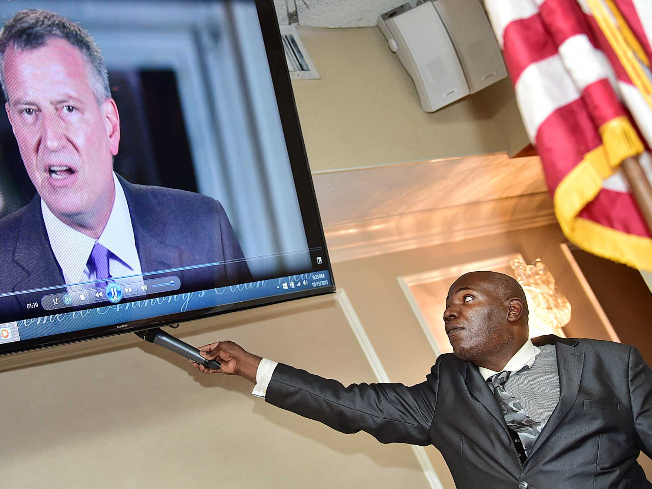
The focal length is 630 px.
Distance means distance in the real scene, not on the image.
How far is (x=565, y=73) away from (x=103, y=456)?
175 cm

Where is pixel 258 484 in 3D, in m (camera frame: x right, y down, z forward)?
(-0.23, 0.84, 2.21)

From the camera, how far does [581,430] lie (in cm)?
175

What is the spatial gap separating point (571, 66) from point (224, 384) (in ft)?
5.32

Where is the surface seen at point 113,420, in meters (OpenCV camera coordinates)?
(-0.70, 0.58, 2.08)

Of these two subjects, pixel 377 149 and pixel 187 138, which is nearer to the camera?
pixel 187 138

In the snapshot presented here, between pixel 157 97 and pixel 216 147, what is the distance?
0.76 feet

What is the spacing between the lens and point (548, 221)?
152 inches

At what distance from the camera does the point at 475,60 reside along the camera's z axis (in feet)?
8.75

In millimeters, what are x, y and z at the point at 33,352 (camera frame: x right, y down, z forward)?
(-950, 350, 2037)

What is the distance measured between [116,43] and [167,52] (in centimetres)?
15

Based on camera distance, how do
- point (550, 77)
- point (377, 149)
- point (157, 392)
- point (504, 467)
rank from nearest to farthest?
point (550, 77) → point (504, 467) → point (157, 392) → point (377, 149)

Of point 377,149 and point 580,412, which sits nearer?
point 580,412

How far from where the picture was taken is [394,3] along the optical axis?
265 centimetres

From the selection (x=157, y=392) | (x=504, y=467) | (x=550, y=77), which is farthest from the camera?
(x=157, y=392)

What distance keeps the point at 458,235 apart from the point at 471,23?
1193 mm

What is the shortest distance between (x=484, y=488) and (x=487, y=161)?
1581 millimetres

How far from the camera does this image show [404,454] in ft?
8.39

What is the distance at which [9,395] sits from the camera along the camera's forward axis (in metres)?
1.97

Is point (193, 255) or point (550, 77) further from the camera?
point (193, 255)

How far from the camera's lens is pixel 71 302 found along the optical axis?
5.56 feet

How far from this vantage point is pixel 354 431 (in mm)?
1985

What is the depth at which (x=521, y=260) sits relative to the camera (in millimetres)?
3557
